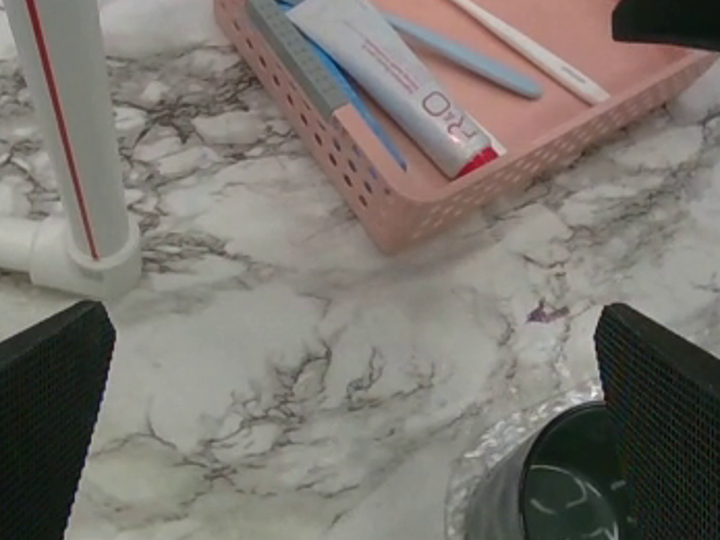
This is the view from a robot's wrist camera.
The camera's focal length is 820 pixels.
[request] Q: distance between the point at (9,478) and the point at (469,318), in millimetres?
[reply] 351 mm or so.
[request] Q: distance between the point at (542,347) and the point at (181,40), in millimetres?
[reply] 278 mm or so.
[request] Q: distance between the point at (453,345) and the point at (611,489), in millimetres?
[reply] 106 mm or so.
[request] Could you estimate how far the point at (611,489) is from the camera, in millimetres?
[reply] I'd say 397 mm.
[request] am i right that the point at (542,347) is further from camera than the point at (9,478)
(Y/N)
[reply] Y
[request] At what distance from the camera does the point at (704,341) appear, in millimetres?
[reply] Close to 472 mm.
